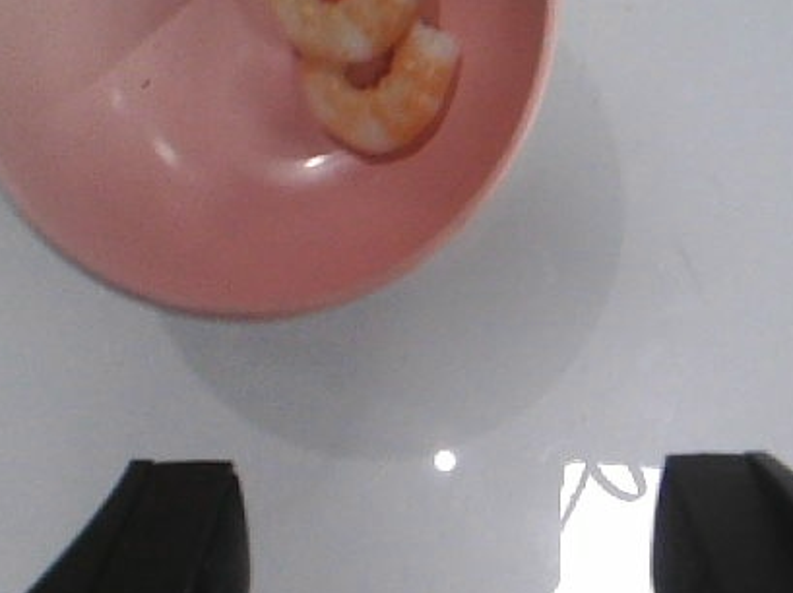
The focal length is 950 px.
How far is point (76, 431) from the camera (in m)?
0.277
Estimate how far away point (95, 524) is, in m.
0.099
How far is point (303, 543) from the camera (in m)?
0.273
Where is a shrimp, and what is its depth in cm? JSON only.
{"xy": [377, 121], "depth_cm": 25.3}
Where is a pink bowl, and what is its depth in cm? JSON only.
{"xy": [126, 62], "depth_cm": 25.6}
